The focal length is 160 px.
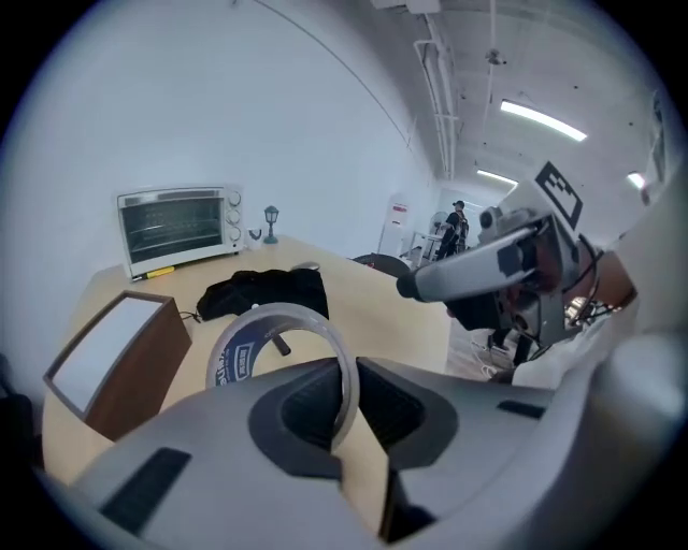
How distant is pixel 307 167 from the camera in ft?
3.071

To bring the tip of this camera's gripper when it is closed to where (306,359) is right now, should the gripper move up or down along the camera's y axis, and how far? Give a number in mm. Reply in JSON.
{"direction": "down", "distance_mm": 86}

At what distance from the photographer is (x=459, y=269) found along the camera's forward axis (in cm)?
9.0

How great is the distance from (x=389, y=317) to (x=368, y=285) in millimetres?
168

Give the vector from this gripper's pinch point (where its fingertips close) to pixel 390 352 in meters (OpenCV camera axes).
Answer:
(0.080, 0.096, 0.183)

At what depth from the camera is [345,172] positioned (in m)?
1.240

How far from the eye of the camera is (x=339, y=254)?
163.6 centimetres

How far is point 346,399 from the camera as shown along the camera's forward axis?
0.087 meters

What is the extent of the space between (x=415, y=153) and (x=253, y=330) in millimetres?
3432

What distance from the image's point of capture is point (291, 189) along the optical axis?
91.7 cm

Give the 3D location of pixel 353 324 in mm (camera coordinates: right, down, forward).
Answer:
(17, 108, 351)

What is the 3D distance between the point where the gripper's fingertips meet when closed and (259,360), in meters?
0.205

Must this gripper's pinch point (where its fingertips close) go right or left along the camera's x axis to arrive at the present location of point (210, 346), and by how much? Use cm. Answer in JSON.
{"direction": "left", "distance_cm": 24.2}

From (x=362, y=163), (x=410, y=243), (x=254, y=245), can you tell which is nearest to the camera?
(x=254, y=245)

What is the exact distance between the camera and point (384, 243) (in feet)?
7.968

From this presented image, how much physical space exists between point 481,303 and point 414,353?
0.207 m

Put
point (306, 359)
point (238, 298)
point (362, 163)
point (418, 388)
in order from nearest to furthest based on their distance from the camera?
1. point (418, 388)
2. point (306, 359)
3. point (238, 298)
4. point (362, 163)

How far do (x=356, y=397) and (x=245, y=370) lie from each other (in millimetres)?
88

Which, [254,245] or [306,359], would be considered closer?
[306,359]

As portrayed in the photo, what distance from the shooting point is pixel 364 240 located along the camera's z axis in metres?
1.994

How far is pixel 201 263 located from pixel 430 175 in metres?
5.149

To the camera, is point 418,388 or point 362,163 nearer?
point 418,388

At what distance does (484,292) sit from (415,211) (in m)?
4.027

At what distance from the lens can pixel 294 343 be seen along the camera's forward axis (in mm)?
276

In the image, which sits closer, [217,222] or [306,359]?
[306,359]

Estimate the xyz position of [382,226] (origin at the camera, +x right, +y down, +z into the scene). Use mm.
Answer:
(541, -748, 2301)

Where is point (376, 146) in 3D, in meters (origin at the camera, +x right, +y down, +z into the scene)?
(0.332, -1.384, 1.434)
